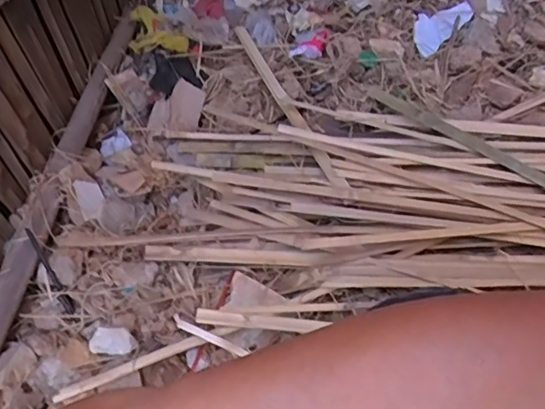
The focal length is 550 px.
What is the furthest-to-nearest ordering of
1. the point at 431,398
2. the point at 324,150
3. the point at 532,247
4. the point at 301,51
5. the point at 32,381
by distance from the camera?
the point at 301,51 > the point at 324,150 > the point at 532,247 > the point at 32,381 > the point at 431,398

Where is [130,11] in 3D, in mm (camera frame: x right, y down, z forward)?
(-322, -438, 1236)

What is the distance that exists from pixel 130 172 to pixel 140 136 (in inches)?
3.75

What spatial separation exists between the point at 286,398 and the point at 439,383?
7.9cm

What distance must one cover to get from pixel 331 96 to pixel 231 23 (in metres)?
0.30

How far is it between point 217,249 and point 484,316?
1.956 ft

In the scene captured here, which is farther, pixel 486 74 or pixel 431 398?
pixel 486 74

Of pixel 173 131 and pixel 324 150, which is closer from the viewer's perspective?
pixel 324 150

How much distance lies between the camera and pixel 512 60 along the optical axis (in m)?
1.11

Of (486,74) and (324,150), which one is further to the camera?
(486,74)

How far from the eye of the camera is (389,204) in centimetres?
84.1

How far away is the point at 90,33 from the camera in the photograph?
3.685 ft

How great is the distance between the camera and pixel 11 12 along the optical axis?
862mm

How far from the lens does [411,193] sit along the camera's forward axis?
0.86m

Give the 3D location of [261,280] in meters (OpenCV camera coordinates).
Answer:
(-0.017, 0.117, 0.846)

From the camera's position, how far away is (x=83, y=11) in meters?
1.10

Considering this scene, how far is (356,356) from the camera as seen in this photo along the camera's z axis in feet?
0.94

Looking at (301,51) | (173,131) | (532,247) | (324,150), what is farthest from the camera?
(301,51)

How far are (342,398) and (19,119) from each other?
2.559 feet

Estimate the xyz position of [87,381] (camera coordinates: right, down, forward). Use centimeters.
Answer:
(-23.8, 22.8, 70.3)

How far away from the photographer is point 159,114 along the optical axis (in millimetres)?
1054

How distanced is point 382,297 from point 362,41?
571 mm

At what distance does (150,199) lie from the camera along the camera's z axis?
0.98m
